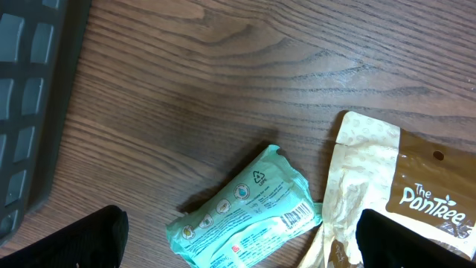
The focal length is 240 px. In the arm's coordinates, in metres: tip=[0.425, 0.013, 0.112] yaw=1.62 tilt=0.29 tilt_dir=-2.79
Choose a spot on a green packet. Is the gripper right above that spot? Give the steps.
Green packet: pixel (262, 211)
Where the gripper would land: (250, 148)
Gap right in the image ≈ 0.012 m
Gap up in the image ≈ -0.046 m
Image right, in the arm's axes = (cos(yaw), sin(yaw)) = (cos(1.62), sin(1.62)) = (-0.049, 0.999)
Image up, in the arm's axes = (-sin(yaw), cos(yaw)) = (-0.999, -0.049)
Move = gap right × image right + gap up × image up = 0.012 × (-0.049, 0.999) + (-0.046) × (-0.999, -0.049) = (0.045, 0.014) m
Target = tip + move = (0.425, 0.013) + (0.045, 0.014) = (0.470, 0.027) m
Length of the move = √(0.045² + 0.014²) = 0.047 m
Lined up (within 0.02 m)? 0.047 ≥ 0.02, so no
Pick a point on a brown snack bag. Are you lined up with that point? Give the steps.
Brown snack bag: pixel (402, 176)
Where the gripper would land: (250, 148)
Gap right in the image ≈ 0.112 m
Gap up in the image ≈ -0.010 m
Image right, in the arm's axes = (cos(yaw), sin(yaw)) = (cos(1.62), sin(1.62)) = (-0.049, 0.999)
Image up, in the arm's axes = (-sin(yaw), cos(yaw)) = (-0.999, -0.049)
Move = gap right × image right + gap up × image up = 0.112 × (-0.049, 0.999) + (-0.010) × (-0.999, -0.049) = (0.005, 0.112) m
Target = tip + move = (0.425, 0.013) + (0.005, 0.112) = (0.430, 0.125) m
Length of the move = √(0.005² + 0.112²) = 0.112 m
Lined up (within 0.02 m)? 0.112 ≥ 0.02, so no
